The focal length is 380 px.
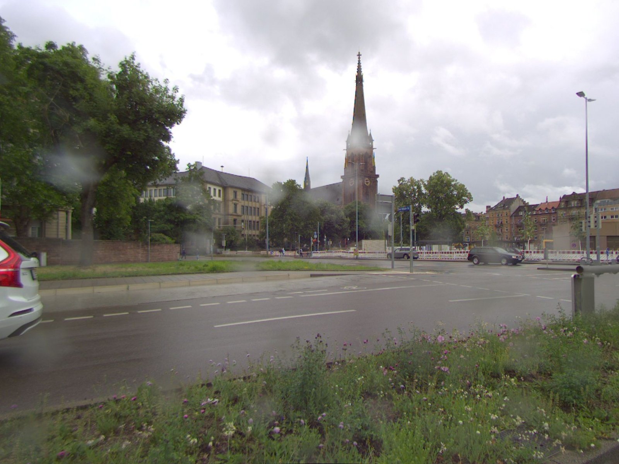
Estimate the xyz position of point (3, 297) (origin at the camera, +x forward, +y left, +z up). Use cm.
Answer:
(436, 339, -71)

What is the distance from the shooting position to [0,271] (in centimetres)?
423

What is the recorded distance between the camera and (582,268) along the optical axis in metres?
5.62

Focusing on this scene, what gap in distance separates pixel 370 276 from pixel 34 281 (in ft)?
39.9

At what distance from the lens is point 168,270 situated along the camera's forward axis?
1656 cm

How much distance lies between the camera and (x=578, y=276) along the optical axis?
5730 millimetres

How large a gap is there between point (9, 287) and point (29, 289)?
17 cm

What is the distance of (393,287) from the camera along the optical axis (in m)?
11.7

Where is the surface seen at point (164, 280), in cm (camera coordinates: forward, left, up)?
(1378, 514, -165)

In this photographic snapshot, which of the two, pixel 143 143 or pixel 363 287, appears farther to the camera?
pixel 143 143

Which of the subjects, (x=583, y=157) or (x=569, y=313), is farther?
(x=583, y=157)

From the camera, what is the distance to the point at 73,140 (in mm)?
20020

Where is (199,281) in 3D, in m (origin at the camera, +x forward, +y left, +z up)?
(14.28, 4.06, -1.75)

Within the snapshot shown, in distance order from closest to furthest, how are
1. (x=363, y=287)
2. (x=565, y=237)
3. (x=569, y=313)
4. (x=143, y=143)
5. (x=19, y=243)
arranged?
(x=19, y=243) < (x=569, y=313) < (x=363, y=287) < (x=143, y=143) < (x=565, y=237)

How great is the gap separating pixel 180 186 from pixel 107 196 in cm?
2720

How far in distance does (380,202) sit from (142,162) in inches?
619

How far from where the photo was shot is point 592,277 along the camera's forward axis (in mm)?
5654

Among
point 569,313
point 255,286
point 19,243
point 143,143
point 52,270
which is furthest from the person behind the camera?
point 143,143

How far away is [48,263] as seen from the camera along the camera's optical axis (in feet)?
14.8

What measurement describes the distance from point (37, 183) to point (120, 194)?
23.6 ft

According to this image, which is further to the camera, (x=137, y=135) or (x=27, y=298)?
(x=137, y=135)

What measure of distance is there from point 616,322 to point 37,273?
27.2 feet

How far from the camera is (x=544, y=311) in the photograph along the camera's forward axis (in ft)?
18.5
